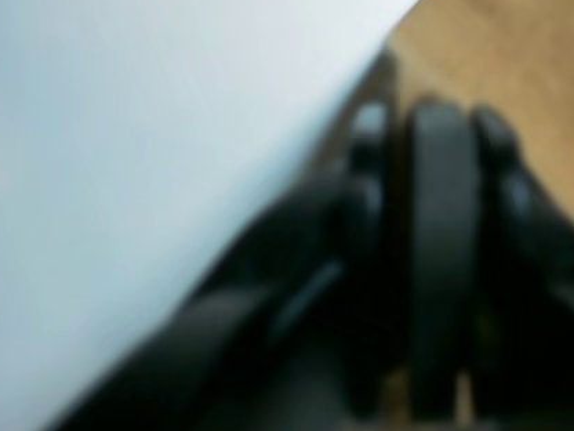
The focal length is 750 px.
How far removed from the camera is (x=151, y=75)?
19.2cm

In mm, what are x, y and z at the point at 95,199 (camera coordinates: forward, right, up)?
(187, -44, 4)

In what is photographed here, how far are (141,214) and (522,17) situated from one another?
109 mm

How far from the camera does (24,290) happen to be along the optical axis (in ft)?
0.603

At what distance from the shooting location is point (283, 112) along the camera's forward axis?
0.625 feet

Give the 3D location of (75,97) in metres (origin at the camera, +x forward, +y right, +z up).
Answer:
(0.192, -0.049, 0.029)

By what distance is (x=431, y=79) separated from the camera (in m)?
0.190

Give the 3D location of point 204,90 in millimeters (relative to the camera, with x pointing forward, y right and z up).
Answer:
(192, -19, 31)

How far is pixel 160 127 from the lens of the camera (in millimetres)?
190

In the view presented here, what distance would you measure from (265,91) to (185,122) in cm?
2.1

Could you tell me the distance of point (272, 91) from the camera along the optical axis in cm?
19.2

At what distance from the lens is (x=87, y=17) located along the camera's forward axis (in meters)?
0.195

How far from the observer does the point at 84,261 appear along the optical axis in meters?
0.185

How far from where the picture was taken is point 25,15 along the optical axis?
0.641 feet
